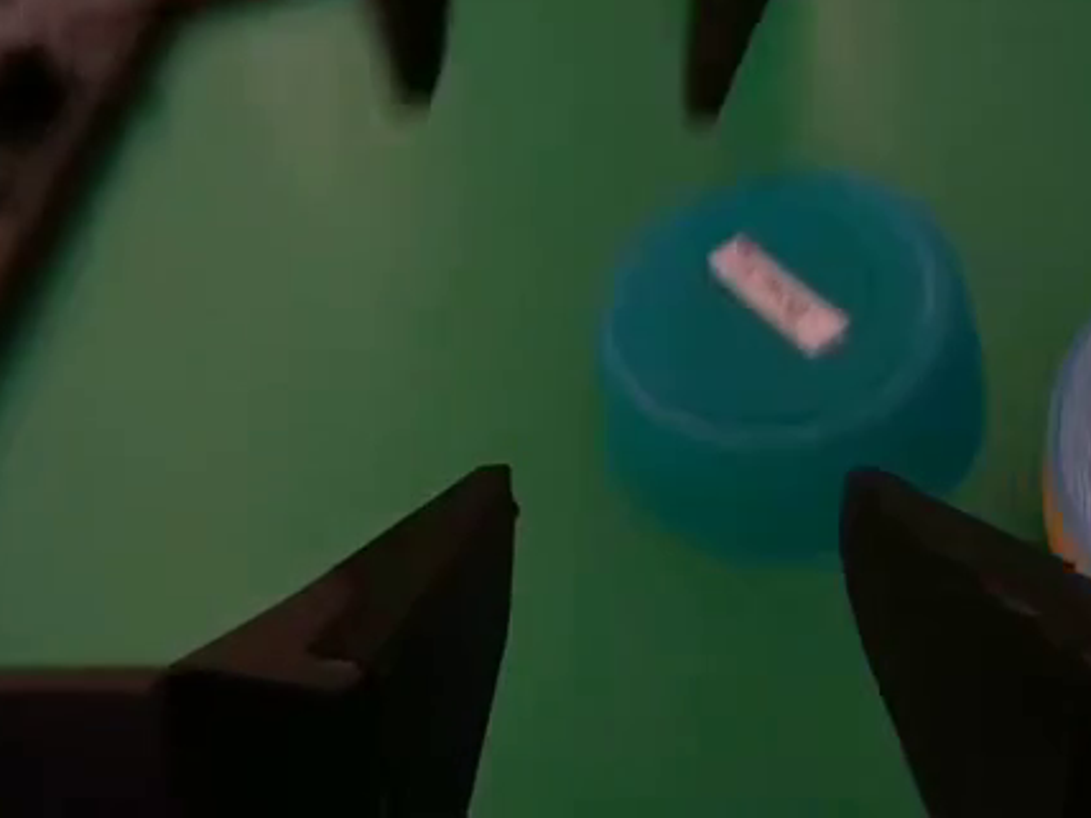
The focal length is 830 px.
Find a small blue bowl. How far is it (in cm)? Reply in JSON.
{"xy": [791, 360], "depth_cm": 20.5}
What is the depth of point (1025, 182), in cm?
27.9
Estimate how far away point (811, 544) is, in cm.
22.1
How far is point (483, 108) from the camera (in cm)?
38.8
